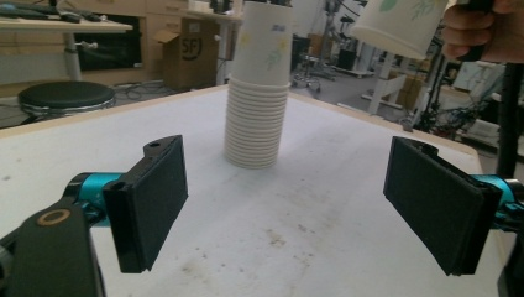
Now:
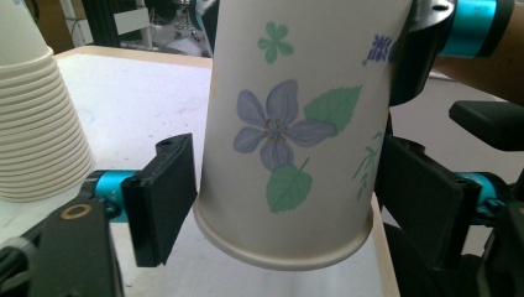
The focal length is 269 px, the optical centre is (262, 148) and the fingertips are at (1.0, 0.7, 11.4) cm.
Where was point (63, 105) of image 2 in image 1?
[280, 117]
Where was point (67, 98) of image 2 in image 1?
[282, 114]
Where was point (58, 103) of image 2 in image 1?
[276, 115]
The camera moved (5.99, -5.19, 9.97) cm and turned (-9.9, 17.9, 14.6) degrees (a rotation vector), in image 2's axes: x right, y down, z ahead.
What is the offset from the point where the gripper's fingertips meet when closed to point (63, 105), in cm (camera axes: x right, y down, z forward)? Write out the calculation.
Match in image 1: (280, 117)
Lens distortion: small
With the camera's turn undone = (280, 117) rotated by (9.9, -17.9, -14.6) degrees = (179, 74)
Disparity in x = 179 - 63 = 116 px
Pixels from centre = 179 - 262 = -83 px
Depth = (focal length * move right - pixels from centre * move ahead) / disparity = (269 * 5.99 - (-83) * 9.97) / 116 = (1611.31 - (-827.51)) / 116 = 2438.82 / 116 = 21.0 cm
Right of the camera ~ -15.7 cm
Down from the camera ~ -3.4 cm
From the fingertips = (right, down, depth) - fingertips = (-15.7, -3.4, 21.0) - (1.0, 0.7, 11.4) = (-16.7, -4.1, 9.6) cm
Between the fingers? no
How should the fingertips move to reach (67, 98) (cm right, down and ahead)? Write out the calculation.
Match in image 1: (282, 114)
Lens distortion: small
With the camera's turn undone = (282, 114) rotated by (9.9, -17.9, -14.6) degrees = (180, 70)
Disparity in x = 180 - 67 = 113 px
Pixels from centre = 180 - 262 = -82 px
Depth = (focal length * move right - pixels from centre * move ahead) / disparity = (269 * 5.99 - (-82) * 9.97) / 113 = (1611.31 - (-817.54)) / 113 = 2428.85 / 113 = 21.5 cm
Right of the camera = (x - centre x) * depth / focal length = (67 - 262) * 21.5 / 269 = -15.6 cm
Down from the camera = (y - centre y) * depth / focal length = (98 - 148) * 21.5 / 269 = -4.0 cm
From the fingertips = (right, down, depth) - fingertips = (-15.6, -4.0, 21.5) - (1.0, 0.7, 11.4) = (-16.6, -4.7, 10.1) cm
Between the fingers? no
